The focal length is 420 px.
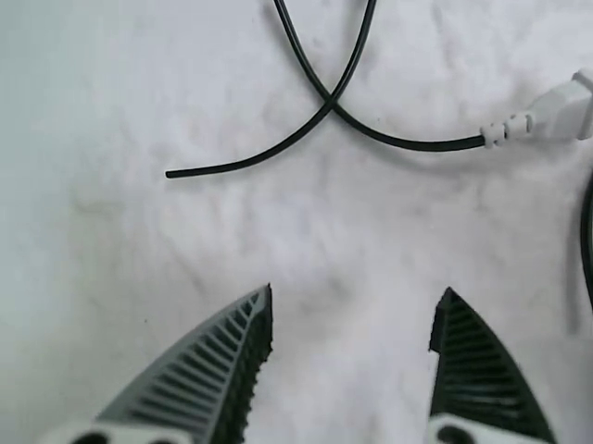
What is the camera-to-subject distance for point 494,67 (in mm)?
150

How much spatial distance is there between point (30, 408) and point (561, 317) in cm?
19.8

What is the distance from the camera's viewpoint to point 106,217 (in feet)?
0.557

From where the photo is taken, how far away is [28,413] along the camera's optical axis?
0.544 ft

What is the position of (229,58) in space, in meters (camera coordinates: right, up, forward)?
(-0.023, 0.063, 0.168)

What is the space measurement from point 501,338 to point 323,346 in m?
0.059

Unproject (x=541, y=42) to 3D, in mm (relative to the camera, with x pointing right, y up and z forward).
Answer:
(89, 62, 148)

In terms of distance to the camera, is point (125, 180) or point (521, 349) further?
point (125, 180)

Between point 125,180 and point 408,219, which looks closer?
point 408,219

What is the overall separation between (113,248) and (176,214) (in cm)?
2.9

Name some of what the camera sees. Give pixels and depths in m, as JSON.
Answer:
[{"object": "white plug", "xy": [567, 104], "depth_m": 0.131}]

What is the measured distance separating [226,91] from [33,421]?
5.93 inches

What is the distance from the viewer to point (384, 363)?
14.5 centimetres

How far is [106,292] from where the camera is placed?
0.544 feet

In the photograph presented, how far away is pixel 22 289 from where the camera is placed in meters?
0.172

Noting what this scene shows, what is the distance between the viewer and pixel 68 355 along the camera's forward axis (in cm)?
16.6

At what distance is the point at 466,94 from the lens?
151 millimetres

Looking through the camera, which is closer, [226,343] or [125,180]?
[226,343]
